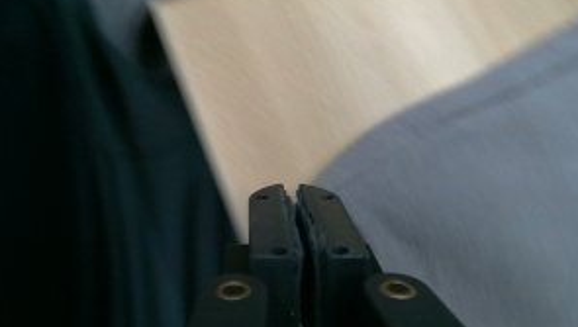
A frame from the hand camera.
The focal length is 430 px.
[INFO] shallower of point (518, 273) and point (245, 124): Point (518, 273)
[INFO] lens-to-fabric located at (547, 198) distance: 0.16 meters
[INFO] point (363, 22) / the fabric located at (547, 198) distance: 0.10 meters
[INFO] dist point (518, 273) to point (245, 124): 0.10 meters
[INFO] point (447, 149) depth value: 0.17 meters
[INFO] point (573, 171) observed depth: 0.17 meters
